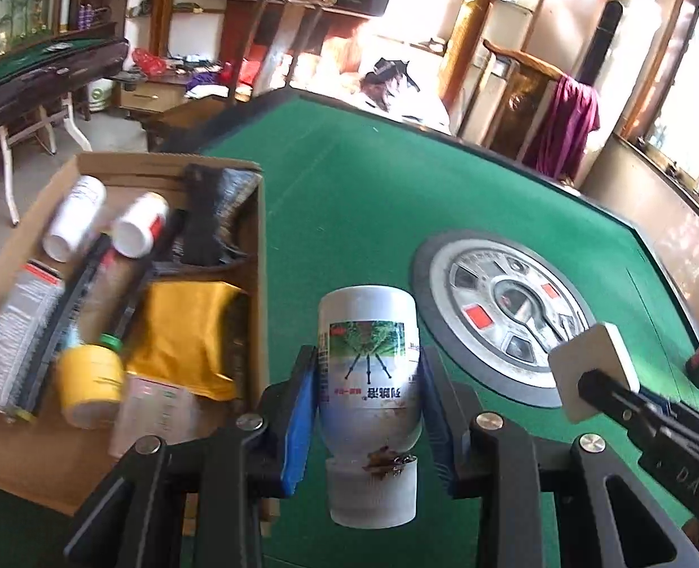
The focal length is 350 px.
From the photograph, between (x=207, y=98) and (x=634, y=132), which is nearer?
(x=207, y=98)

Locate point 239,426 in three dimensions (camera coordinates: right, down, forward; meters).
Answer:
(-0.027, 0.035, 0.077)

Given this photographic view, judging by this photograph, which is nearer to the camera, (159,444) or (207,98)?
(159,444)

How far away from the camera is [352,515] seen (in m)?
0.093

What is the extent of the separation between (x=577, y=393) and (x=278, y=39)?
1.106 m

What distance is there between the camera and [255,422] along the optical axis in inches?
3.09

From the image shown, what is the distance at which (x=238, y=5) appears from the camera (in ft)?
5.640

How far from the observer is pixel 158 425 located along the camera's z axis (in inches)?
5.44

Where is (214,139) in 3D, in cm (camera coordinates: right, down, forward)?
(-18.6, -19.2, 41.7)

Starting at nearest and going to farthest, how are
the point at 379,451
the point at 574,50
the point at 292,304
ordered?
the point at 379,451, the point at 292,304, the point at 574,50

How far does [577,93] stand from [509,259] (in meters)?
1.035

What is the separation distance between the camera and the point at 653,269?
489mm

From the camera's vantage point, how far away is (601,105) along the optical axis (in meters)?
1.335

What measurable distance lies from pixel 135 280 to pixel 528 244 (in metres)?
0.436

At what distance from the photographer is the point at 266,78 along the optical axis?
97.9 centimetres

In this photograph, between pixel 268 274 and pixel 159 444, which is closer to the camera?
pixel 159 444

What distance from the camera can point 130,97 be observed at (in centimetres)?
191.0

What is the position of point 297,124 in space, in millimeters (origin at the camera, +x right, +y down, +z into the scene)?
(-87, -256, 514)

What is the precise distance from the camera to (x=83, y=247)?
0.218 m

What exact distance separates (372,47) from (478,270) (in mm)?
2085

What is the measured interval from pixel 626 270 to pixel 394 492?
1.890ft

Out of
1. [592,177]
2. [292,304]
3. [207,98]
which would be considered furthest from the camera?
[592,177]

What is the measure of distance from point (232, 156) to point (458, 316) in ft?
1.068
